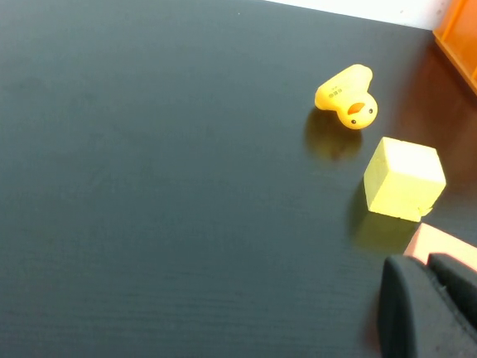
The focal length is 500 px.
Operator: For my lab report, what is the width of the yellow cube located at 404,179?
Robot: about 5.4 cm
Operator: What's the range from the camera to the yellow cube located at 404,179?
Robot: about 30.8 cm
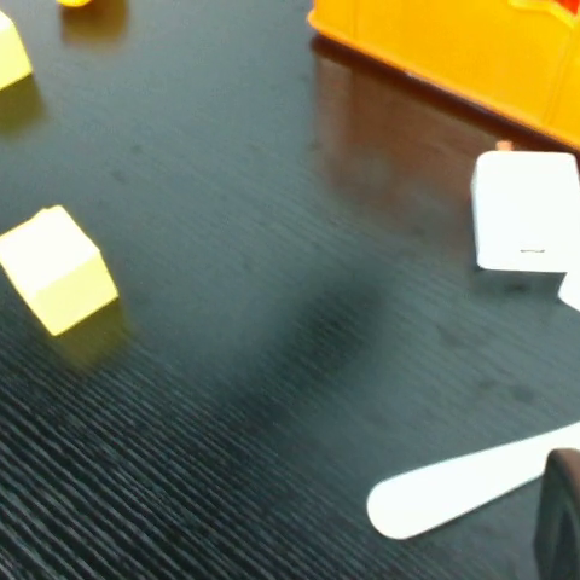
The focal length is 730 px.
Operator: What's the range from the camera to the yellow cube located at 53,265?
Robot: about 32.3 cm
